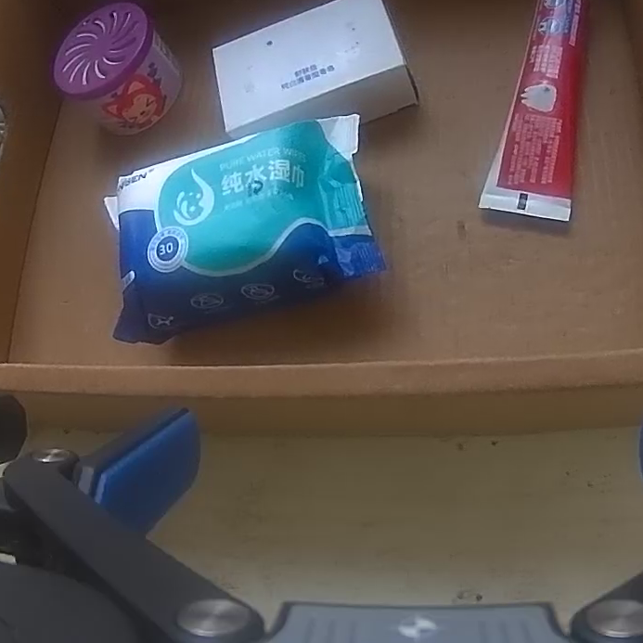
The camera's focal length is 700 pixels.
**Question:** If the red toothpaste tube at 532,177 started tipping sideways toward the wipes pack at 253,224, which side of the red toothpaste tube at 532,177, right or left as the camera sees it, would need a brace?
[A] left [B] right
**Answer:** [A]

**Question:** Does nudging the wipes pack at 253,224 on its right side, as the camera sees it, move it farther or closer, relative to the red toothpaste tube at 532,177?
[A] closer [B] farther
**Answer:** [B]

